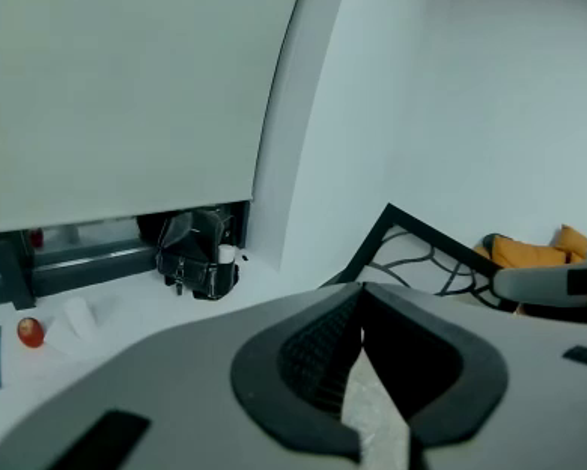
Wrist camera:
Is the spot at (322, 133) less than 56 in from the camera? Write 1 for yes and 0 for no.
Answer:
1
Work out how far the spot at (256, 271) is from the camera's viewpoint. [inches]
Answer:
41.5 in
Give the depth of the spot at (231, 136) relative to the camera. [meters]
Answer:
0.797 m
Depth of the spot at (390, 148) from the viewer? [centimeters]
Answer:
136.4 cm
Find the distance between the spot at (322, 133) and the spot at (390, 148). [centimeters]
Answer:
78.0 cm
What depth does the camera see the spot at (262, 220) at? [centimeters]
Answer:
104.0 cm
